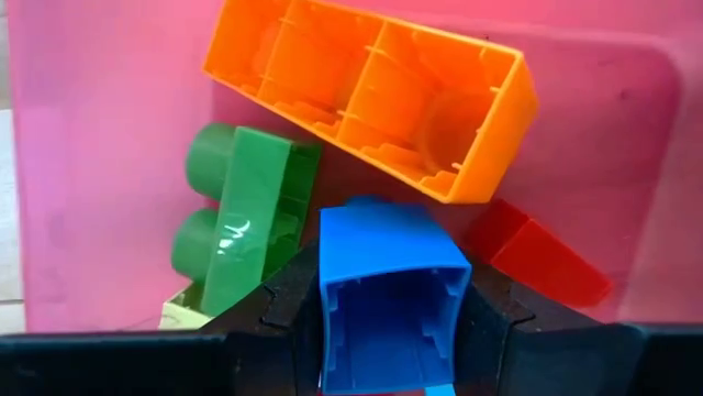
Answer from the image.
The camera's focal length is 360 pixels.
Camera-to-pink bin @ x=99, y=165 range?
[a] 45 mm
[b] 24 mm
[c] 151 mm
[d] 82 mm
c

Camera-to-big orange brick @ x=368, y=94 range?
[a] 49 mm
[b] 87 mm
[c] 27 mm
b

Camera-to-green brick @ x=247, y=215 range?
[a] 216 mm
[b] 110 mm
b

